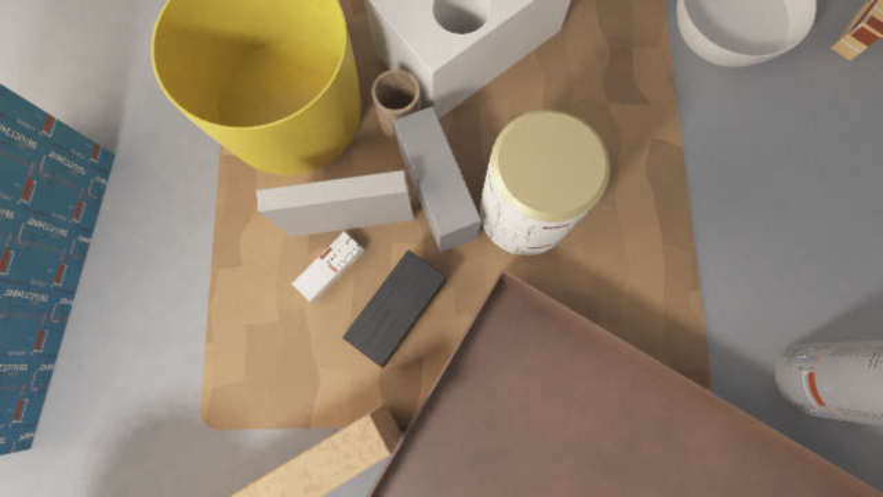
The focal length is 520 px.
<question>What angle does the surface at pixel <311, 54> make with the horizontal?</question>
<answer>0°</answer>
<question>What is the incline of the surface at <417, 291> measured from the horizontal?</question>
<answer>0°</answer>
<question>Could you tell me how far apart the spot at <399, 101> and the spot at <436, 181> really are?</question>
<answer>104 mm</answer>
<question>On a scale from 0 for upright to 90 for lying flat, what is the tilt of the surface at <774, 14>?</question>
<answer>90°</answer>
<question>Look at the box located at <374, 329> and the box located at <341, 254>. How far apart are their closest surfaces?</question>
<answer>32 mm</answer>
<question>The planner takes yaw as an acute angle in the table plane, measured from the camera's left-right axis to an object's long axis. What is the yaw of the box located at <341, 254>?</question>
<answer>47°</answer>
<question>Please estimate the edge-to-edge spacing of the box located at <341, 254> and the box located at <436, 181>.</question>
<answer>57 mm</answer>
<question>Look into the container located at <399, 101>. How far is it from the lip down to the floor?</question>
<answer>48 mm</answer>
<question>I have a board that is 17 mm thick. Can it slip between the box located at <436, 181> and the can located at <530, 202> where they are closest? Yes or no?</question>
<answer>no</answer>
